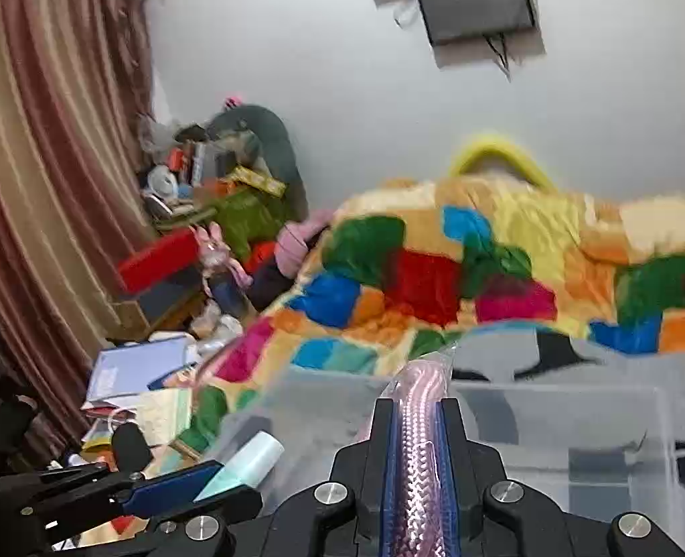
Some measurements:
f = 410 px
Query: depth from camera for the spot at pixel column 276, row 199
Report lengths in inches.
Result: It's about 71.1 in away.
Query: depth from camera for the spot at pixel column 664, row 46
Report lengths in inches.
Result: It's about 38.1 in away.
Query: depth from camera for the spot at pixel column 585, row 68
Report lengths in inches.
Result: It's about 46.3 in away.
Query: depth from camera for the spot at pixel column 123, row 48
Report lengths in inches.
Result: It's about 66.9 in away.
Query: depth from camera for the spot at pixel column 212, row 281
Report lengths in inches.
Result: It's about 47.2 in away.
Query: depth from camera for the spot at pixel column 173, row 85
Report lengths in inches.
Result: It's about 78.0 in away.
